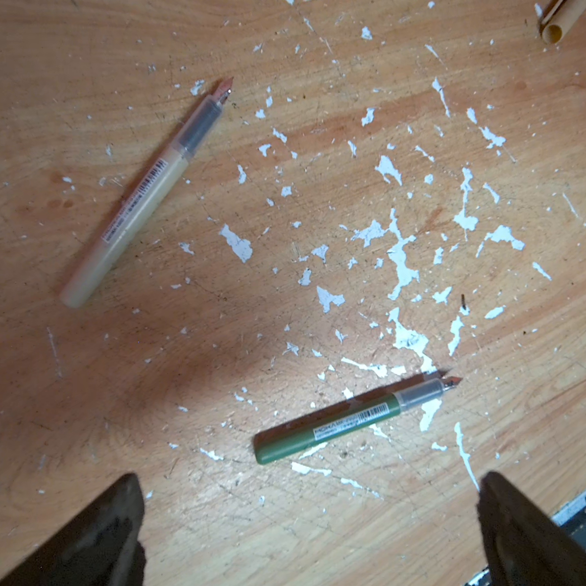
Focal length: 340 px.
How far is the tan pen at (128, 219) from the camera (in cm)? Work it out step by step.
Actual span: about 12.2 cm
Opposite edges: (65, 303), (231, 84)
Span in pixels = sqrt((231 - 65)^2 + (303 - 84)^2) = 275 px
Distance from the camera = focal length * actual span / span in pixels = 340 * 12.2 / 275 = 15.1 cm
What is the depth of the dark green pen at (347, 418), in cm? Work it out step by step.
Actual span: about 12.6 cm
Opposite edges: (254, 452), (460, 379)
Span in pixels = sqrt((460 - 254)^2 + (452 - 379)^2) = 219 px
Distance from the camera = focal length * actual span / span in pixels = 340 * 12.6 / 219 = 19.6 cm
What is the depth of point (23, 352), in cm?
15.1
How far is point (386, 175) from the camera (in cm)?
20.1
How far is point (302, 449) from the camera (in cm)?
17.7
